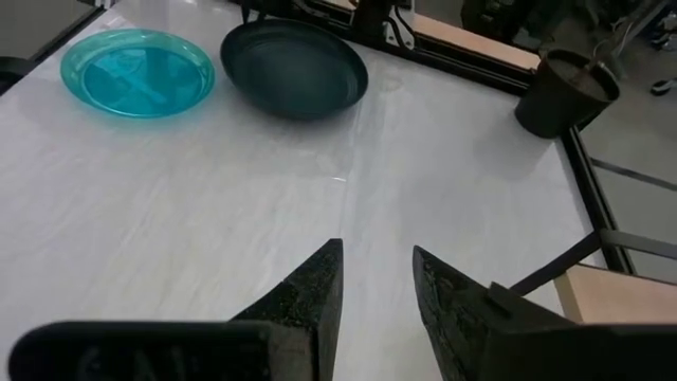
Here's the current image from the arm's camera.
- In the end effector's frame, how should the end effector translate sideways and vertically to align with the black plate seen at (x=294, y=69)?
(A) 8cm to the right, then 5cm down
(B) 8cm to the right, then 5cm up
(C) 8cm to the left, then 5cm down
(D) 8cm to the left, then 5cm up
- (D) 8cm to the left, then 5cm up
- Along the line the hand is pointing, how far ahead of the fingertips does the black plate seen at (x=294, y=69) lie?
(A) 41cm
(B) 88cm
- (A) 41cm
